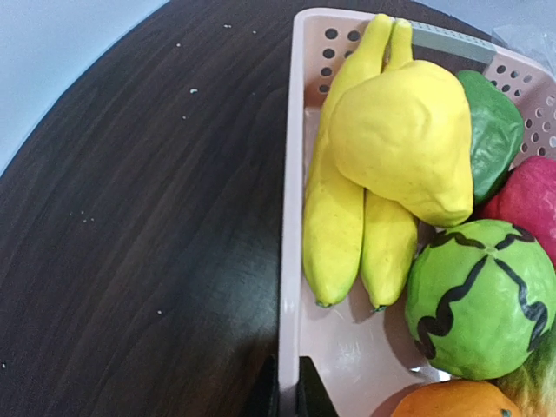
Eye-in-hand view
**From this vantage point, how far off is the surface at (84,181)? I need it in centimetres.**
That's 19.2 cm.

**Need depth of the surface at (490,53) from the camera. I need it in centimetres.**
I'd estimate 15.0 cm.

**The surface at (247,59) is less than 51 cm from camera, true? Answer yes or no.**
yes

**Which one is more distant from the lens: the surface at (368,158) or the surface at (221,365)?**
The surface at (221,365) is deeper.

